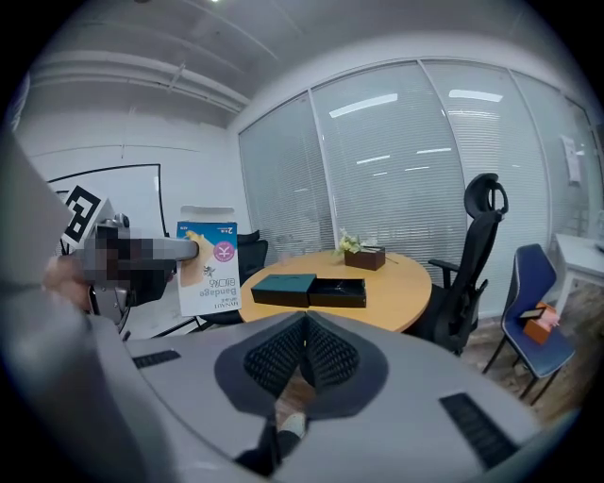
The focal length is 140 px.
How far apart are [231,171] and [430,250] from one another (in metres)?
2.295

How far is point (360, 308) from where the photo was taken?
416mm

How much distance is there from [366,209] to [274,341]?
117.4cm

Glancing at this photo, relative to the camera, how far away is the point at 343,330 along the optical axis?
75 millimetres

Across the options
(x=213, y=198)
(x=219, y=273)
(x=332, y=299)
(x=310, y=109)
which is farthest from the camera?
(x=213, y=198)

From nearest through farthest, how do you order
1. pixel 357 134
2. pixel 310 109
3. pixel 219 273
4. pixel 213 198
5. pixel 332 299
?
pixel 219 273 < pixel 332 299 < pixel 357 134 < pixel 310 109 < pixel 213 198

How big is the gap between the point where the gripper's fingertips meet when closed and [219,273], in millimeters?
136

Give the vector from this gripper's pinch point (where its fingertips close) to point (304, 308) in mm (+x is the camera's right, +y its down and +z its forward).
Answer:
(8, 187, 368)

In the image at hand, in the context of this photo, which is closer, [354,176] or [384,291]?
[384,291]

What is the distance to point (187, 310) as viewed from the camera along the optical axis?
151mm

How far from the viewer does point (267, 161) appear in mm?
1448

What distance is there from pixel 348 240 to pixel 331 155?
79.6 cm

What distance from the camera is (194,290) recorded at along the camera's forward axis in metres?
0.161

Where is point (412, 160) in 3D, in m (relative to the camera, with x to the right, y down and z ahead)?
(0.801, -0.593, 0.819)

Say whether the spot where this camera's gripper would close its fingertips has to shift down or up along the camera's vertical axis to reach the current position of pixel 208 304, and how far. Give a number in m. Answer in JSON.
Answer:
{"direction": "down", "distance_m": 0.036}

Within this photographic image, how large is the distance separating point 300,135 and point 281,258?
1.183 metres

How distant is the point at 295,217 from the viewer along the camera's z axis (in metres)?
1.424

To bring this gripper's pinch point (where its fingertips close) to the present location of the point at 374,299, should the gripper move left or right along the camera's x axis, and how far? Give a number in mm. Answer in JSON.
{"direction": "right", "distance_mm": 252}

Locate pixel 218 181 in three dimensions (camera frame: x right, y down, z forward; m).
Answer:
(-1.039, -0.723, 1.506)

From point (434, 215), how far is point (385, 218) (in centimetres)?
37.8

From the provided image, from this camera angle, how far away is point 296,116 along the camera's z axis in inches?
45.93

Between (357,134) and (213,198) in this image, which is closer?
(357,134)

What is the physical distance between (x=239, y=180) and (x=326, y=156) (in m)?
1.141

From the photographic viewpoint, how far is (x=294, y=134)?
122.8cm

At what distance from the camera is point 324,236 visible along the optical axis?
1.316 meters

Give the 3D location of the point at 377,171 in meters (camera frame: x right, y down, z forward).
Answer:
(0.564, -0.542, 0.971)

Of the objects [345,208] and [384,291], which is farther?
[345,208]
